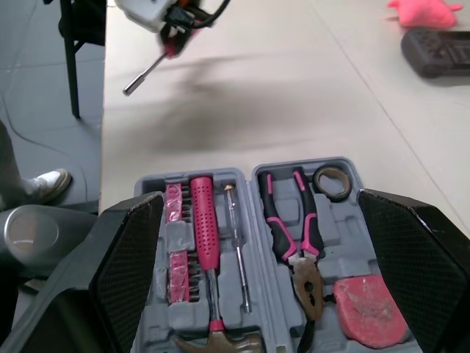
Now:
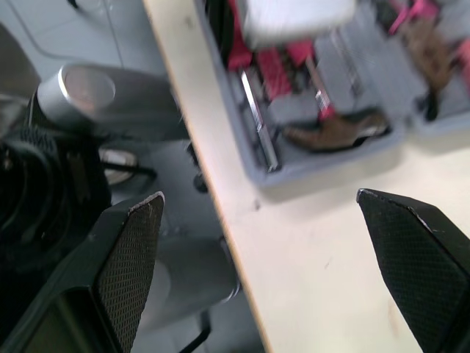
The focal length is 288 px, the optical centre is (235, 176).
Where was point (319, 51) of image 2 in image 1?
[222, 263]
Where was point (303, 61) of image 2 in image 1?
[208, 269]
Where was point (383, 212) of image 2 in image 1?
on the gripper
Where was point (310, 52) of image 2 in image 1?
[215, 262]
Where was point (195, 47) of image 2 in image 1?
hidden
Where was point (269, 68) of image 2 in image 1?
[177, 271]
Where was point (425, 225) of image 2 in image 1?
on the gripper
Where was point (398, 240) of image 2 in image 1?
on the gripper
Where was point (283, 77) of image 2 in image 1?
[186, 282]
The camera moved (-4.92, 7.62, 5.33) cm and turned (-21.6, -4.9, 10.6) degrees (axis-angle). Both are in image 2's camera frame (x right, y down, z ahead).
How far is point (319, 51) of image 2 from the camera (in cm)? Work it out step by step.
In image 1: (222, 263)
Lens distortion: small
Corrected for the turn = (222, 263) rotated by (21.6, 4.9, -10.6) degrees = (253, 151)
Disparity in y = 151 - 51 = 100 px
Pixels from centre = 151 - 176 = -25 px
Depth = (focal length * move down - pixels from centre * move ahead) / disparity = (288 * 7.62 - (-25) * 5.33) / 100 = (2194.56 - (-133.25)) / 100 = 2327.81 / 100 = 23.3 cm
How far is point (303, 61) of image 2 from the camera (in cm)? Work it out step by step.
In image 1: (208, 269)
Lens distortion: small
Corrected for the turn = (208, 269) rotated by (21.6, 4.9, -10.6) degrees = (240, 159)
Disparity in y = 159 - 61 = 98 px
Pixels from centre = 159 - 176 = -17 px
Depth = (focal length * move down - pixels from centre * move ahead) / disparity = (288 * 7.62 - (-17) * 5.33) / 98 = (2194.56 - (-90.61)) / 98 = 2285.17 / 98 = 23.3 cm
